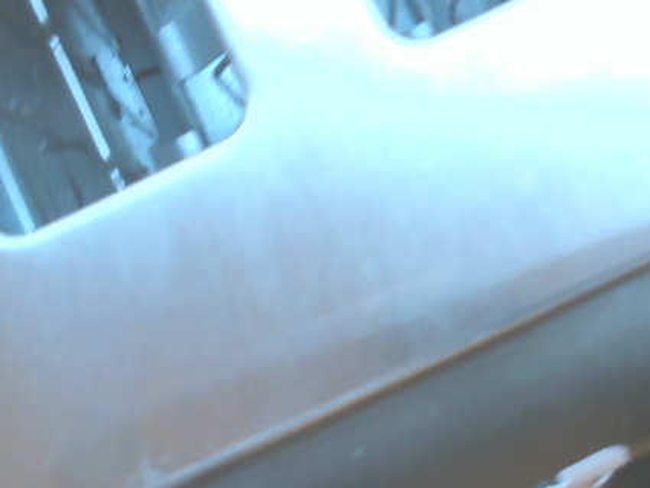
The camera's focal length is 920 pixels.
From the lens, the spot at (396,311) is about 11 cm away.
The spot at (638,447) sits 12 cm from the camera.
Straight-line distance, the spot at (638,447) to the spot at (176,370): 6 cm.
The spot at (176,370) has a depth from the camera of 11 cm.
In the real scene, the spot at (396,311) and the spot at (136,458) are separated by 4 cm, point to point.
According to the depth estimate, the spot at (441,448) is 11 cm from the camera.
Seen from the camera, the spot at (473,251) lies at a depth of 11 cm.
